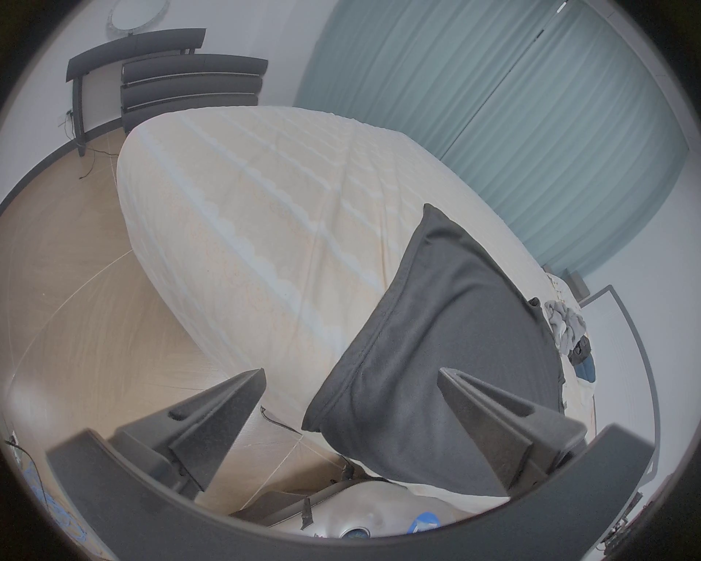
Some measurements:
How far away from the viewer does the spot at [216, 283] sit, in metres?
0.133 m
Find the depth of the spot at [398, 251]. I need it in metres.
0.236 m
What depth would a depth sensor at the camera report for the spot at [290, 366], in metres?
0.129 m
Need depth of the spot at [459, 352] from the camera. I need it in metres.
0.181 m
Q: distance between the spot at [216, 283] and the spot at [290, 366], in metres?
0.088 m
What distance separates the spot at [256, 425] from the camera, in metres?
0.377 m
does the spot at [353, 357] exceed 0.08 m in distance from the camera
Yes
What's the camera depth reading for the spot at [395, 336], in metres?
0.161 m
